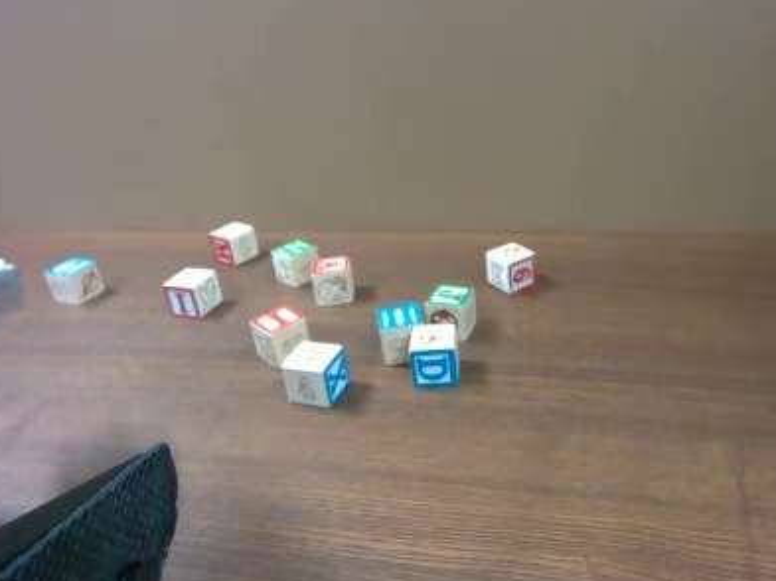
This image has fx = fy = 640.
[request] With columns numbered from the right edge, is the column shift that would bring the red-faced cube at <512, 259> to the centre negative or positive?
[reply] Positive.
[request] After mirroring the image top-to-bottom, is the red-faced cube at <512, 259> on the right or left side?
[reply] Right.
